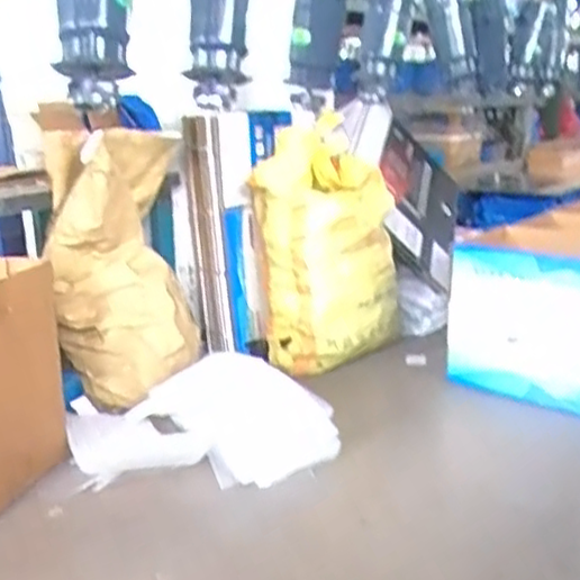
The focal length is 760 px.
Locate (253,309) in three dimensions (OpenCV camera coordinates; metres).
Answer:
(-0.106, 0.057, 2.197)

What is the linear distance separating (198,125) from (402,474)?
42.48 inches

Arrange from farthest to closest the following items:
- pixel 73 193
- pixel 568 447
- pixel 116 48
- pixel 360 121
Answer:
pixel 360 121, pixel 73 193, pixel 568 447, pixel 116 48

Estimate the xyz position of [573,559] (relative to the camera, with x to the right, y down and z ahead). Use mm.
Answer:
(433, 412, 1169)

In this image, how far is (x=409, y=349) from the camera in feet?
7.601

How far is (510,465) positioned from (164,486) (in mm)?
680

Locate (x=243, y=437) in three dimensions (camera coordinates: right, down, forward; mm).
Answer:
(-98, 310, 1588)

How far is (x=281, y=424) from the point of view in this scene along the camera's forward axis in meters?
1.601

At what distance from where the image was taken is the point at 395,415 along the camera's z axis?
1.750m

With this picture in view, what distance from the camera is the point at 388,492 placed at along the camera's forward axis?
1432 mm

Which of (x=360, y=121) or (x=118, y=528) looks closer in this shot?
(x=118, y=528)

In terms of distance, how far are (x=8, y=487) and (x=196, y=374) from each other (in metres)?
0.499

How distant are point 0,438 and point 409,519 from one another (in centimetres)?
90.6

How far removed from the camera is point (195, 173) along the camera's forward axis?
84.75 inches

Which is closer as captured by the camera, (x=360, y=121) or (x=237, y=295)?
(x=237, y=295)

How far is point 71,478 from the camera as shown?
156.0 centimetres

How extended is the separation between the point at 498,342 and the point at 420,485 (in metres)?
0.564

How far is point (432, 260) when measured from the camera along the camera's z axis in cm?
257.7

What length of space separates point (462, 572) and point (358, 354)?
99.5cm

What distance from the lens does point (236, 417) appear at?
161.7 centimetres

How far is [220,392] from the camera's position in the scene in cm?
165.9

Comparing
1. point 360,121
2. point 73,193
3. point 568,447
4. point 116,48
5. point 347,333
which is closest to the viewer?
point 116,48

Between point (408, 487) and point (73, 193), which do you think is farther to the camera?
point (73, 193)
